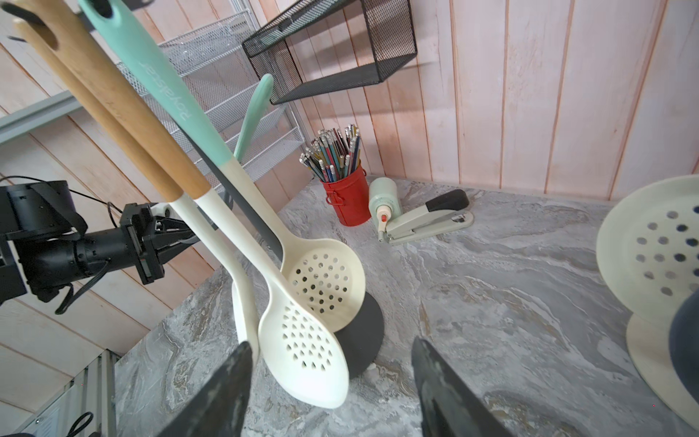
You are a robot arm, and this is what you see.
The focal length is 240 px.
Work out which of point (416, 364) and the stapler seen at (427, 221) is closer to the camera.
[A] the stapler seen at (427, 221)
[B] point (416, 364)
B

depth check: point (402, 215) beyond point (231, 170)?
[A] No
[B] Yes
B

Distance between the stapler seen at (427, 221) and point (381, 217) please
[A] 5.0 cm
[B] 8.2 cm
B

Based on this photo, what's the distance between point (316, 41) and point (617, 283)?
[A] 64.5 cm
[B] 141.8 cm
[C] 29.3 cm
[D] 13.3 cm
A

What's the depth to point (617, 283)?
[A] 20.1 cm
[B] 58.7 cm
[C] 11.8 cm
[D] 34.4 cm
A

